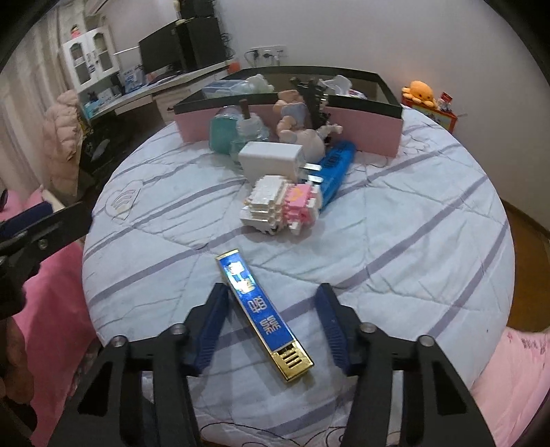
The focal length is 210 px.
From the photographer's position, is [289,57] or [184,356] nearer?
[184,356]

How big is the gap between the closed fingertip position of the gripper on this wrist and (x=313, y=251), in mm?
38

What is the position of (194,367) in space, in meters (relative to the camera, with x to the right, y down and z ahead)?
(-0.027, 0.047, 0.062)

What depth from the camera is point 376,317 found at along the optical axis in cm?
10.3

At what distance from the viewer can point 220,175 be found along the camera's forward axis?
0.652 feet

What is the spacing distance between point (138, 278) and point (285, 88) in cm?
42.1

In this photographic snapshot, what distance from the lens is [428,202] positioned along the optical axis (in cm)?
14.8

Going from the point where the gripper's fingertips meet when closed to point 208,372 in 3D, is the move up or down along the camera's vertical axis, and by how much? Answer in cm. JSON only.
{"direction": "down", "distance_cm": 3.9}

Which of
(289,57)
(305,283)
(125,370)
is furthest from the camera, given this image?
(289,57)

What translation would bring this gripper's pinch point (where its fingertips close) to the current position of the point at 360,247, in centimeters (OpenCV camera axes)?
(5.9, -2.9, 0.4)

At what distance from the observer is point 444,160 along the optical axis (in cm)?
18.4

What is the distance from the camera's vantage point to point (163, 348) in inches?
2.47

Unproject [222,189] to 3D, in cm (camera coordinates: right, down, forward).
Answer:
(-4.4, -4.2, 18.6)

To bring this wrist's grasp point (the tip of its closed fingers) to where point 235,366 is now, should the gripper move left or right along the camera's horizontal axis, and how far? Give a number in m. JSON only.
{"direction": "left", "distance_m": 0.020}

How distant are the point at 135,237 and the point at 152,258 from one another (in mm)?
38

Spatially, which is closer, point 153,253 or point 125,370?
point 125,370

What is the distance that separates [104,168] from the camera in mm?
1461

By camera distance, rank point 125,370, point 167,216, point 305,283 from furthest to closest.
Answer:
point 167,216 → point 305,283 → point 125,370

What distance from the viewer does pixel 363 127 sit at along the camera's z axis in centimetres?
18.2

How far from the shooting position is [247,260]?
0.451 ft

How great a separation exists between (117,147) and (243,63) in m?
1.26

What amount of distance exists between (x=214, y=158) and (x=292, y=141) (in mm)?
98

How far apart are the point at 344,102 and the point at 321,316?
19.1cm

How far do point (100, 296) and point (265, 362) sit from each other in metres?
0.15

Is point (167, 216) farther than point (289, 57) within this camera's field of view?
No

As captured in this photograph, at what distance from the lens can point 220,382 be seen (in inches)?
3.63

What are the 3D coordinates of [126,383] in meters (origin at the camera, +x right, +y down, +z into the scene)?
(-0.049, 0.050, 0.046)
